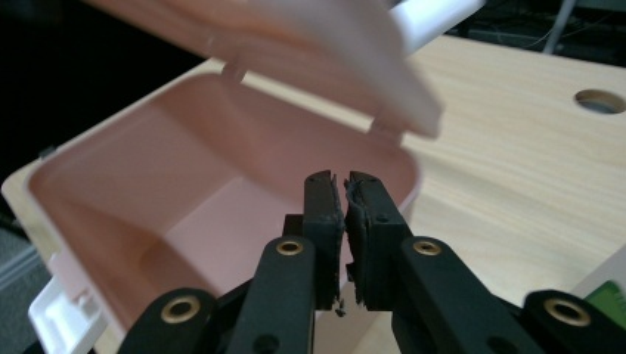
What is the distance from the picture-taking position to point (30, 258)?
1035mm

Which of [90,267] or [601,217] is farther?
[601,217]

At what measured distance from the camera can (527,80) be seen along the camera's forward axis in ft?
1.36

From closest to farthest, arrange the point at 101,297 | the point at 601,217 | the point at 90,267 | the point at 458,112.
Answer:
the point at 101,297
the point at 90,267
the point at 601,217
the point at 458,112

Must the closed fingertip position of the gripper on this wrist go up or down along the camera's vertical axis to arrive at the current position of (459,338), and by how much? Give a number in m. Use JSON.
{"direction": "down", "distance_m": 0.017}

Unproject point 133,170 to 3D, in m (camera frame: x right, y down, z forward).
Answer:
(-0.147, -0.005, 0.264)

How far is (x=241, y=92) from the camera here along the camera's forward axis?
25.5 centimetres

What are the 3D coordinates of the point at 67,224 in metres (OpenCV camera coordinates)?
(-0.161, 0.032, 0.208)

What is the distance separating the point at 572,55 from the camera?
4.825 feet

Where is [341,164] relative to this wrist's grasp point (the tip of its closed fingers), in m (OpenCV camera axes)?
(0.012, -0.015, 0.111)

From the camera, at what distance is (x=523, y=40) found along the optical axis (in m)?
1.63

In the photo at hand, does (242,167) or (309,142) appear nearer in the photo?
(309,142)

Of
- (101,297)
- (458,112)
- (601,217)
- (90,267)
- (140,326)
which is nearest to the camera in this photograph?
(140,326)

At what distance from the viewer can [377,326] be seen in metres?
0.24

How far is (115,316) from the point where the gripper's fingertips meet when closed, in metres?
0.11

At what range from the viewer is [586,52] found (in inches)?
57.85

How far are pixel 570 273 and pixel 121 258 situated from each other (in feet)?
1.21

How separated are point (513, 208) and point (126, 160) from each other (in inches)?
13.23

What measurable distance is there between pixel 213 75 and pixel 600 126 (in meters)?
0.40

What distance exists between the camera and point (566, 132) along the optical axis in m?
0.34

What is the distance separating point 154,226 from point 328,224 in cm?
27.4

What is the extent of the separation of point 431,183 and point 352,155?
147 millimetres

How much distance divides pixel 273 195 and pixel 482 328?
0.965 feet

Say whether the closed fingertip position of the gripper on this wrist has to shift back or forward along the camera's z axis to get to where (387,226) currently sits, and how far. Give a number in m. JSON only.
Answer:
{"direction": "back", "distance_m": 0.038}

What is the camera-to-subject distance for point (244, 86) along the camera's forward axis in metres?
0.25

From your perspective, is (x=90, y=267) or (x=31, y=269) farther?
(x=31, y=269)

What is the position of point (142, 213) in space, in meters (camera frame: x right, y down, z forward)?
(-0.152, 0.033, 0.286)
